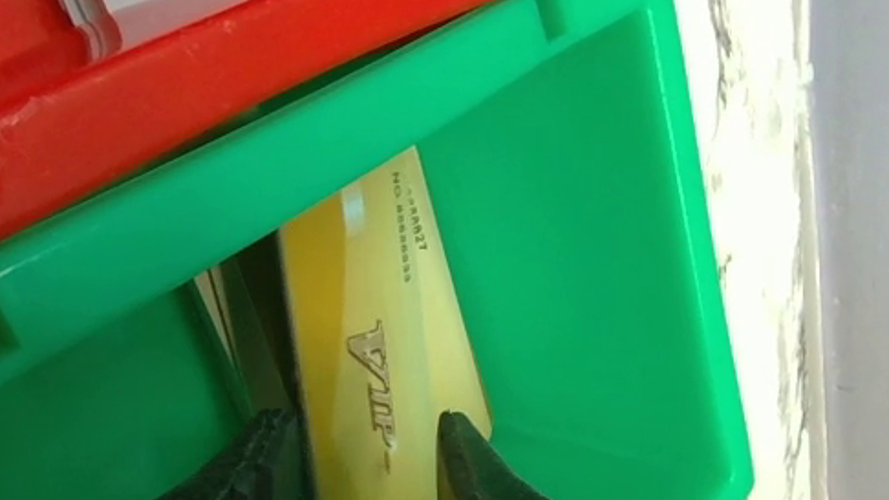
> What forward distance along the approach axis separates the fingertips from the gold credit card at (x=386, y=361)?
18 mm
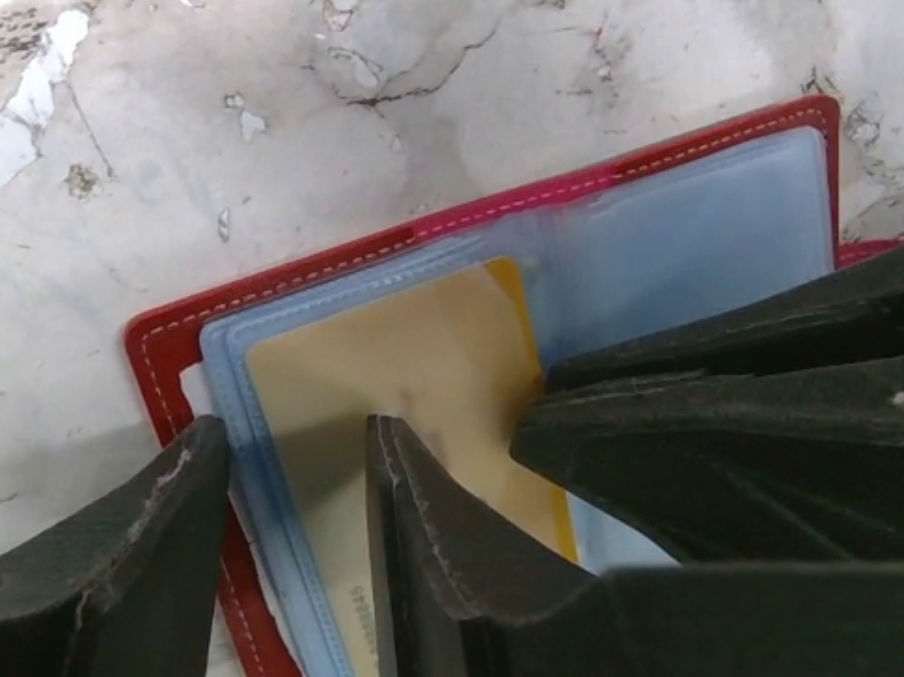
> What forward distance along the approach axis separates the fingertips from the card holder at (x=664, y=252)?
41 mm
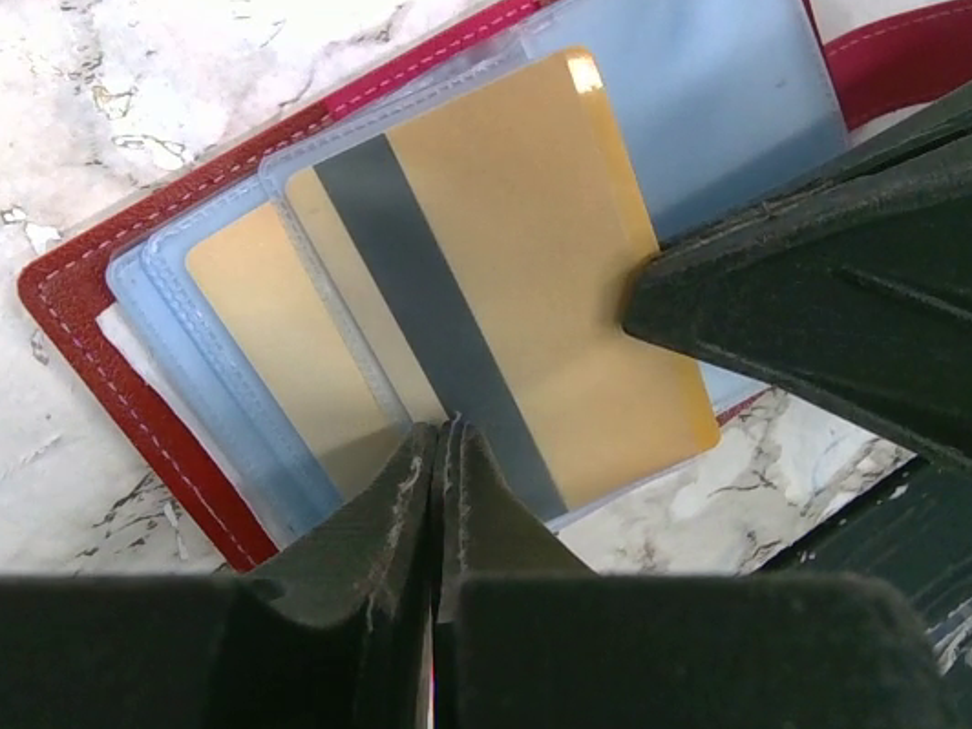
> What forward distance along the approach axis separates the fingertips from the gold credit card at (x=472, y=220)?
21 mm
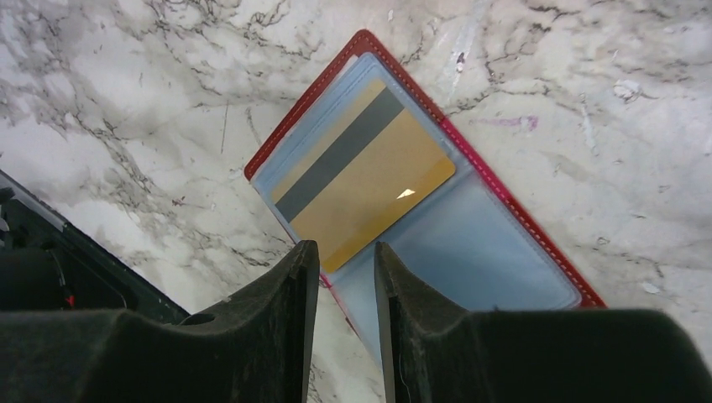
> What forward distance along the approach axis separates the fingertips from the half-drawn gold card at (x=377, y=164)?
44 mm
